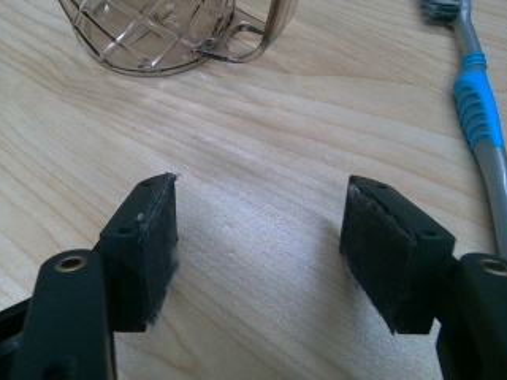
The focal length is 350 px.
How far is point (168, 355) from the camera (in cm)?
9.2
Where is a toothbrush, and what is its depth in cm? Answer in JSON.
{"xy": [487, 125], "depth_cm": 11.7}
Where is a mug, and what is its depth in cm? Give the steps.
Location: (173, 37)
Edges: (80, 38), (274, 38)
Size in pixels = 274 - 80 = 194 px
Physical size: about 7.5 cm
Depth = focal length * physical size / size in pixels = 350 * 7.5 / 194 = 13.5 cm
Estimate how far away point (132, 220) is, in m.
0.07
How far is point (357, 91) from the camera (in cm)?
14.1
